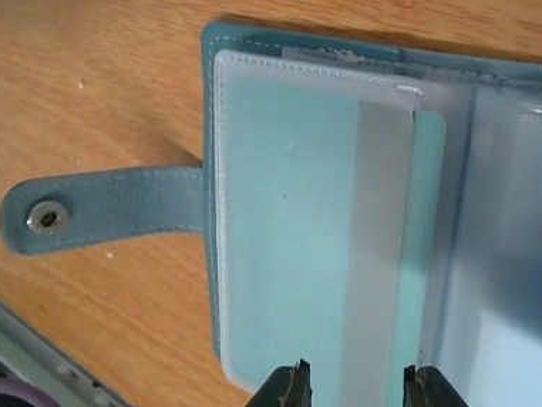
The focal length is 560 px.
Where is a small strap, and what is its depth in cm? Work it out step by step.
Position in the image: (80, 209)
Edges: (98, 173), (106, 241)
Apparent size = √((106 - 98)² + (241 - 173)²) = 68 px
True size ≈ 1.9 cm
Depth = focal length · true size / apparent size = 560 · 1.9 / 68 = 15.6 cm
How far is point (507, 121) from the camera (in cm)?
10.3
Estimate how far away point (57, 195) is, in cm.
14.4
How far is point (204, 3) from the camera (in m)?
0.145
